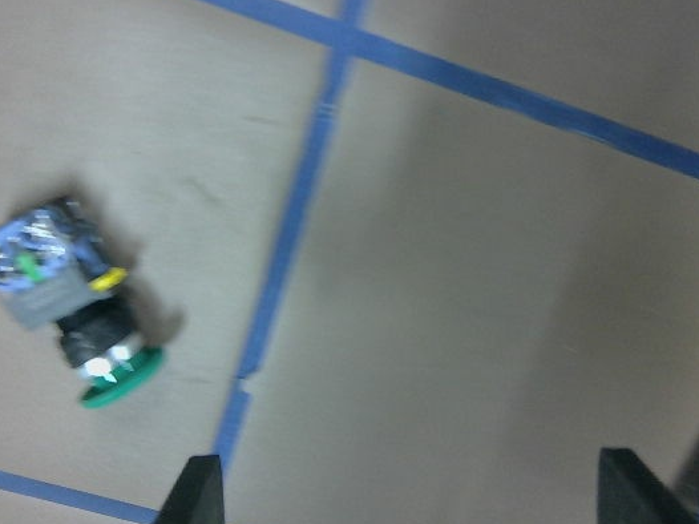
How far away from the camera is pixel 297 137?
0.247m

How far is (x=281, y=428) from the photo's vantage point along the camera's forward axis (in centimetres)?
28.9

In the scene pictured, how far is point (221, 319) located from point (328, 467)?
0.295 feet

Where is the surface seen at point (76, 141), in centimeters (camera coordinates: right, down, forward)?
(-10.8, -4.8, 24.4)

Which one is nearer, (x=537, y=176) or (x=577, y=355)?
(x=537, y=176)

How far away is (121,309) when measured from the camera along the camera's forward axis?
0.254m

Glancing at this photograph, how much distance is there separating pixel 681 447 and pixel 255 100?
257 millimetres

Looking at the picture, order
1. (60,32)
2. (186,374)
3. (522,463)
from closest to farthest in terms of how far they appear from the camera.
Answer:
(60,32) → (186,374) → (522,463)

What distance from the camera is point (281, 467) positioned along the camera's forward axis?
296mm

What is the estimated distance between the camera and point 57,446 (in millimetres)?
287

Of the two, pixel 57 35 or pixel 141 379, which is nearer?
pixel 57 35

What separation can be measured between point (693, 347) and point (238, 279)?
0.687 feet

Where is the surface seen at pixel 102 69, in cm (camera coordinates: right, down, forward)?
(-9.5, -7.4, 23.6)

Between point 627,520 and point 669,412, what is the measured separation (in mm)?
189

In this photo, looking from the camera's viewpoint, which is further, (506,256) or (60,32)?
(506,256)

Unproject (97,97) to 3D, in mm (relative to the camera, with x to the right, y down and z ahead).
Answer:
(-98, -64, 239)

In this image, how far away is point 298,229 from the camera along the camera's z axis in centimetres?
25.9

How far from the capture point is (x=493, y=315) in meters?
0.276

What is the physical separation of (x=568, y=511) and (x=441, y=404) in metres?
0.091

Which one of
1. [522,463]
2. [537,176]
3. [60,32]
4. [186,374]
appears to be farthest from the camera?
[522,463]

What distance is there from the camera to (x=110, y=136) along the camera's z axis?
0.801ft

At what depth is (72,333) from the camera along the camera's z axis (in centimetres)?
24.2

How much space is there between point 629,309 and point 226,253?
18.1cm
